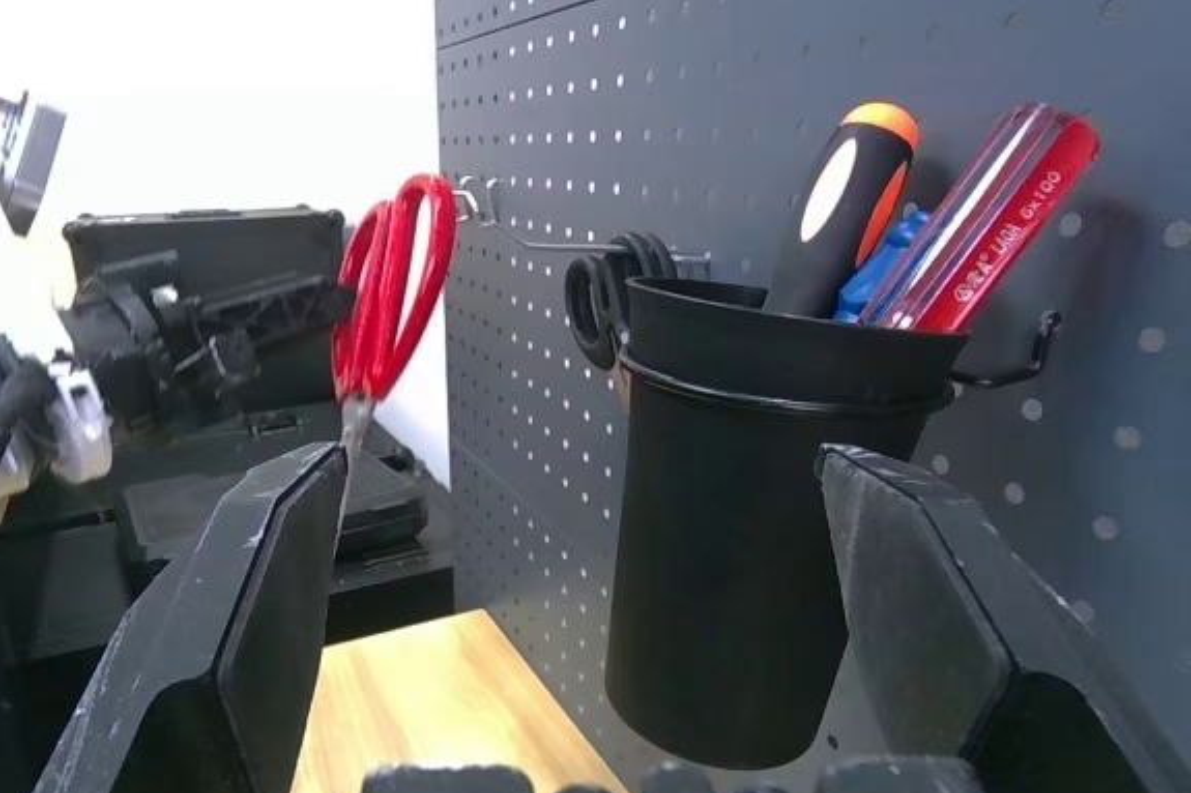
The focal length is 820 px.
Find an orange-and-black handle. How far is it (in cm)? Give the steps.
Location: (856, 179)
Endpoints: (806, 195), (882, 233)
Apparent size = √((882 - 806)² + (233 - 195)²) = 85 px
True size ≈ 2.3 cm
Depth = focal length · true size / apparent size = 820 · 2.3 / 85 = 22.2 cm
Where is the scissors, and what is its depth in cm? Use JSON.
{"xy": [373, 348], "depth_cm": 30.3}
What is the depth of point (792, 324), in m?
0.172
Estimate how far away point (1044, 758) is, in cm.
7.6
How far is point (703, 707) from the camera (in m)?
0.208
